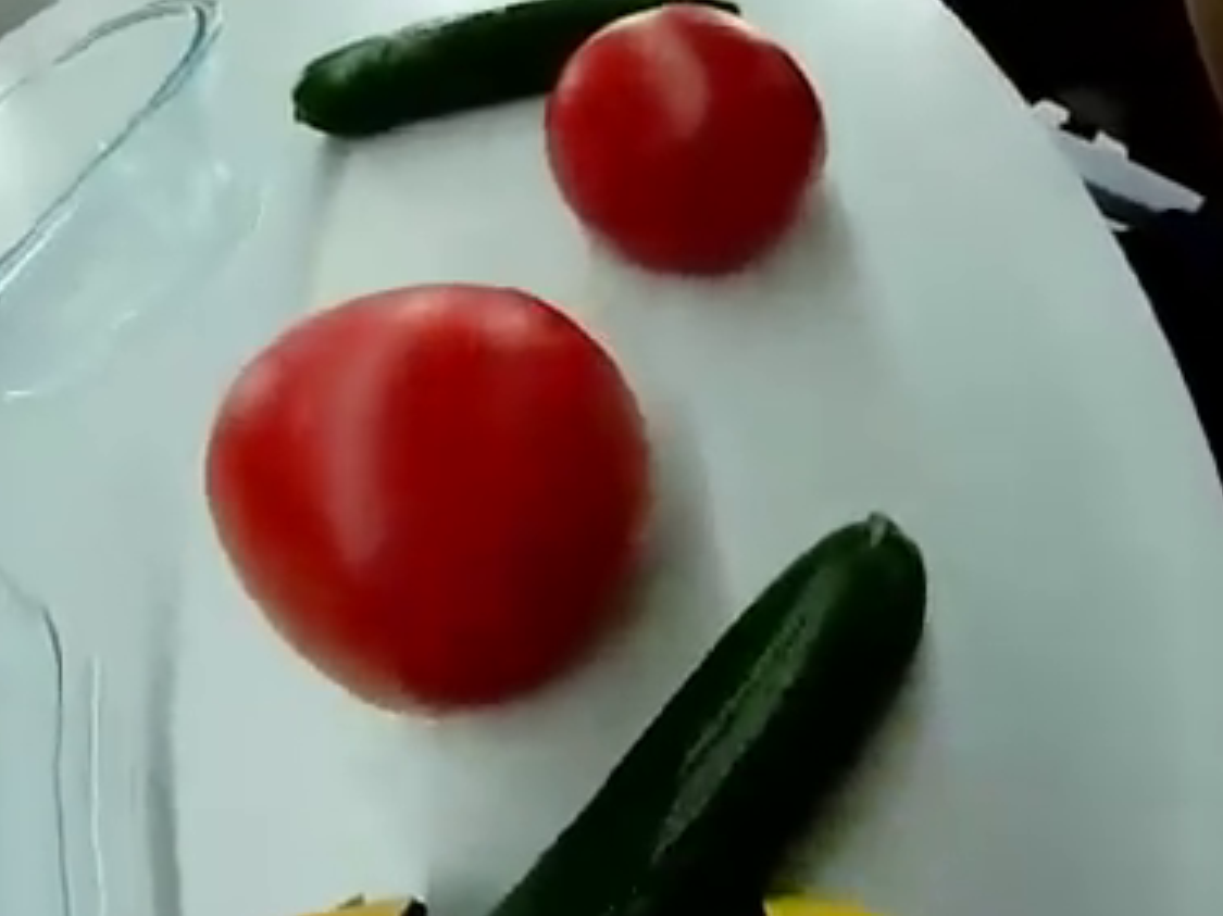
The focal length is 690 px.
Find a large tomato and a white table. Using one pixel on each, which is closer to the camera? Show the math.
Large tomato: at (432, 490), depth: about 8.6 cm
White table: at (1015, 418), depth: about 14.7 cm
Compare the depths: 8.6 < 14.7
Closer to the camera: large tomato
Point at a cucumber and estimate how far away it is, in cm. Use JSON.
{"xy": [706, 793], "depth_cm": 10.8}
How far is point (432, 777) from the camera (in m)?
0.133
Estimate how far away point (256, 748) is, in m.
0.137
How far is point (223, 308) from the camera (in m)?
0.176
